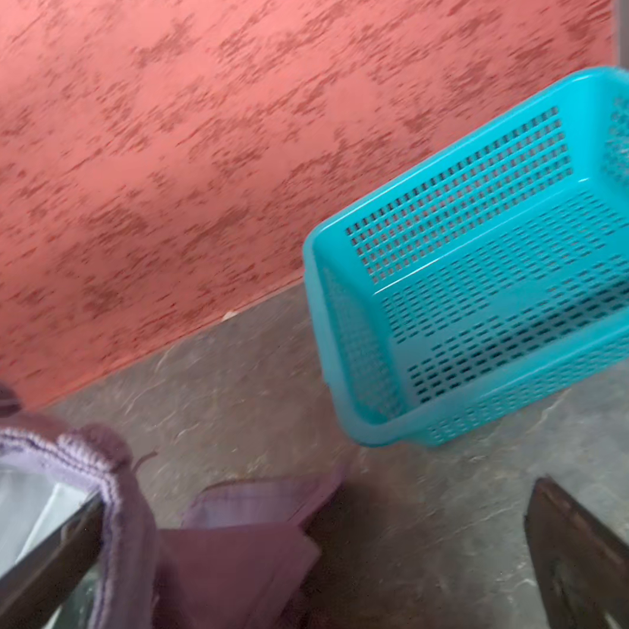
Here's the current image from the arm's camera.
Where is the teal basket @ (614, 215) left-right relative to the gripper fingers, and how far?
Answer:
29.4 centimetres right
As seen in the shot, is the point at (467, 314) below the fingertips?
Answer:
no
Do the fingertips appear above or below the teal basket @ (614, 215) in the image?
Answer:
below
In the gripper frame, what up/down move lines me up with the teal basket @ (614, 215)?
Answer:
3.9 centimetres down
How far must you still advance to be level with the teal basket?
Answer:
33.5 centimetres
